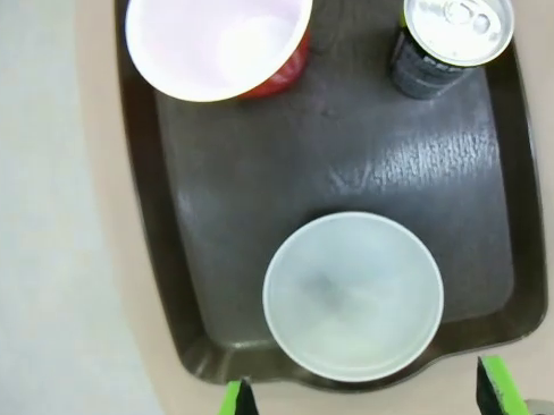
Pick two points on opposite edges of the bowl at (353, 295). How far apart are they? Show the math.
Physical size ≈ 12.3 cm
Edges: (353, 212), (353, 382)
Size in pixels = 382 − 212 = 170 px
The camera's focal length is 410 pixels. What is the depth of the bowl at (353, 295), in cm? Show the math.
Depth = focal length × physical size ÷ size in pixels = 410 × 12.3 ÷ 170 = 29.7 cm
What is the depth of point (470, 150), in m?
0.30
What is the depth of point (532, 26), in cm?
28.5
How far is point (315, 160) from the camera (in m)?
0.29
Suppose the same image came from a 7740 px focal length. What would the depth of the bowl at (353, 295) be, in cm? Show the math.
Depth = focal length × physical size ÷ size in pixels = 7740 × 12.3 ÷ 170 = 560.0 cm
